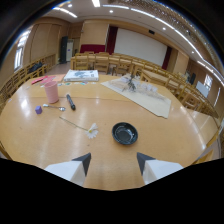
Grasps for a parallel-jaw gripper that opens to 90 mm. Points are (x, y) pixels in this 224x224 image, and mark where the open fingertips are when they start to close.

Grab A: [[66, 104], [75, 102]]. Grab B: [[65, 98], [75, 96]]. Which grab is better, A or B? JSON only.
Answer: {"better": "A", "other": "off_balance"}

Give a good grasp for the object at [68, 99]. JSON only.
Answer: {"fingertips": [[66, 103], [73, 101]]}

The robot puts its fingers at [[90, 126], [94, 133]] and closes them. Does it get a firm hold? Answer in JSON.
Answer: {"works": true}

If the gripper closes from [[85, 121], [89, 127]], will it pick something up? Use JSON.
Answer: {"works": false, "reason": "misses"}

